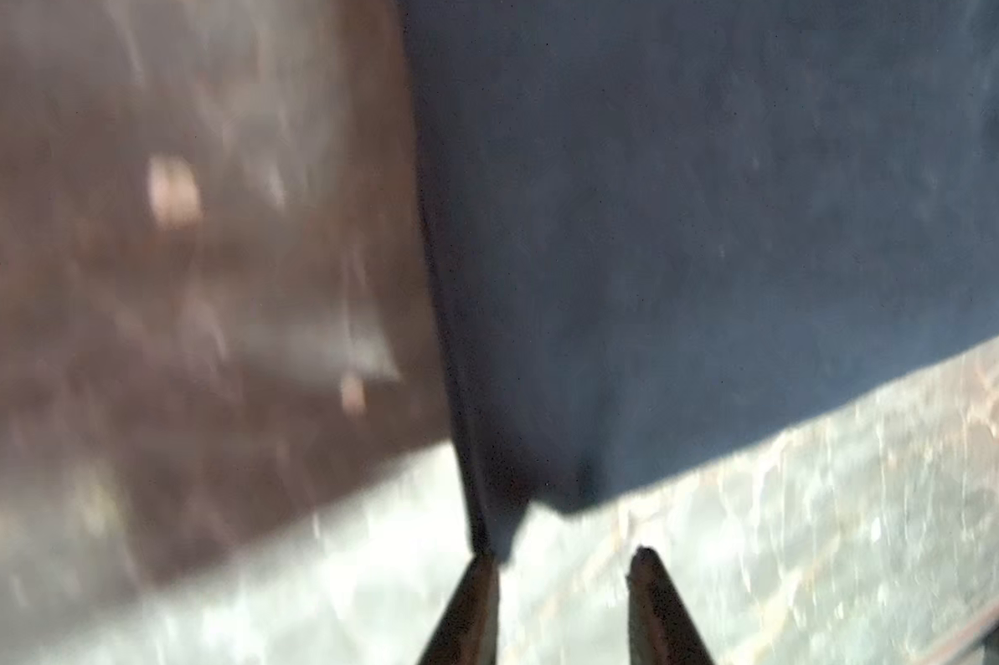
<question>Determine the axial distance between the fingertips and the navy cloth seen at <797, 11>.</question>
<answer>0.055 metres</answer>
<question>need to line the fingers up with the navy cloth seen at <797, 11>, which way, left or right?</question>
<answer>right</answer>
